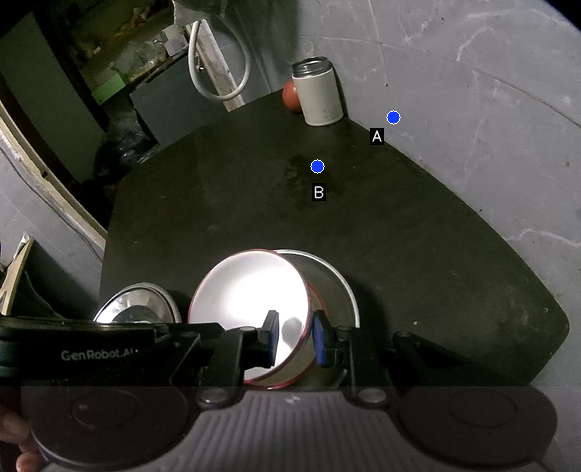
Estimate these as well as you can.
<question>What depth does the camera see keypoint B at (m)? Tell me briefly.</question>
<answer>The camera is 0.341 m from keypoint B.</answer>
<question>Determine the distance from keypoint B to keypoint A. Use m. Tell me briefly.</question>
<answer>Straight line: 0.122 m.</answer>
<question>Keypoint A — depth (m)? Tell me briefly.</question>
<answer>That's 0.295 m.</answer>
